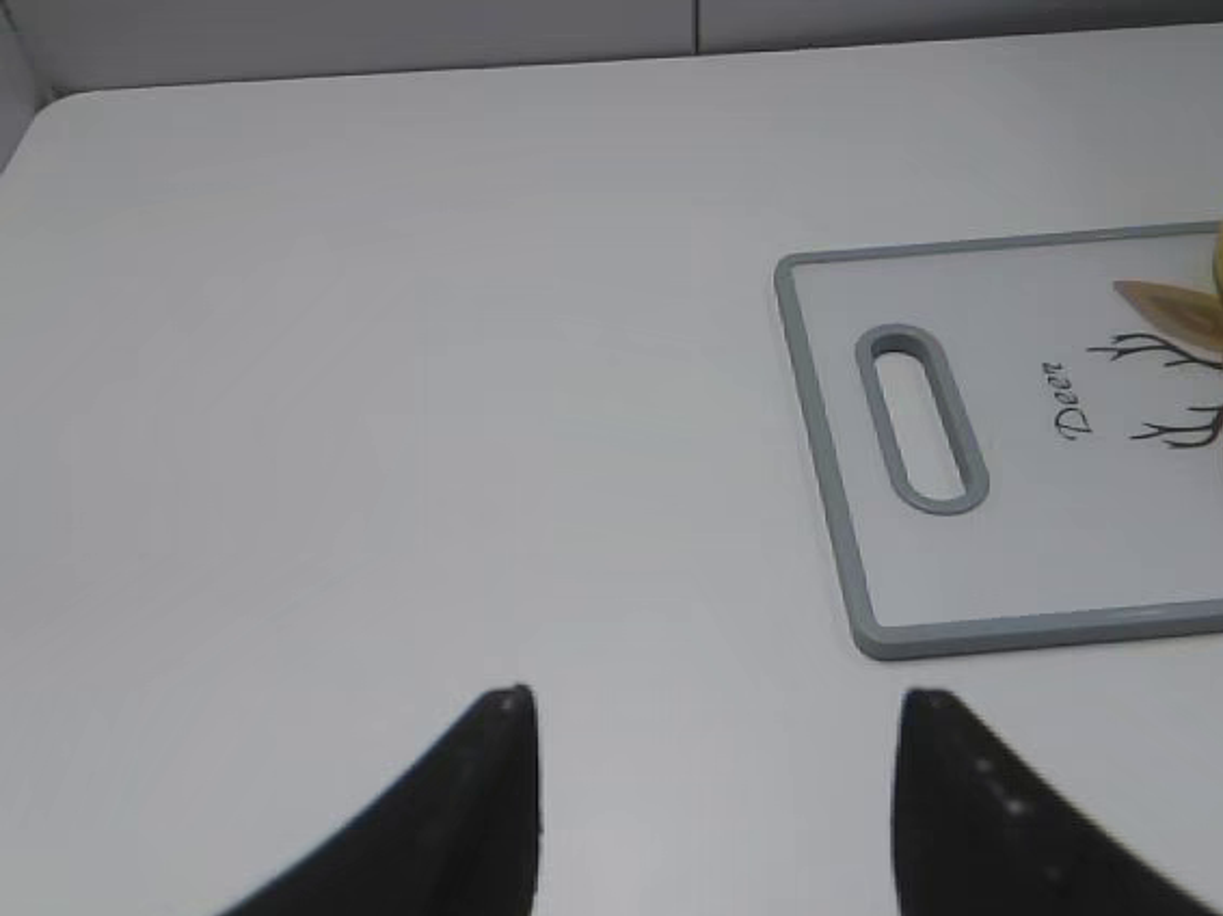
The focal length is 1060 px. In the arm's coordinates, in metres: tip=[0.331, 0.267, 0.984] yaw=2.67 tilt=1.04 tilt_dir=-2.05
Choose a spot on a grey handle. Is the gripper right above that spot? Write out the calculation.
Grey handle: at (886, 340)
Where the gripper would land: below the picture
Offset right in the picture ≈ 0.087 m
Offset up in the picture ≈ 0.309 m
Picture right, in the arm's axes = (cos(yaw), sin(yaw)) = (cos(2.67), sin(2.67)) = (-0.891, 0.454)
Picture up, in the arm's axes = (-sin(yaw), cos(yaw)) = (-0.454, -0.891)
Move = offset right × picture right + offset up × picture up = 0.087 × (-0.891, 0.454) + 0.309 × (-0.454, -0.891) = (-0.218, -0.236) m
New position = tip + move = (0.331, 0.267) + (-0.218, -0.236) = (0.113, 0.031) m
Distance to move = √((-0.218)² + (-0.236)²) = 0.321 m
Lined up (within 0.02 m)? 0.321 ≥ 0.02, so no
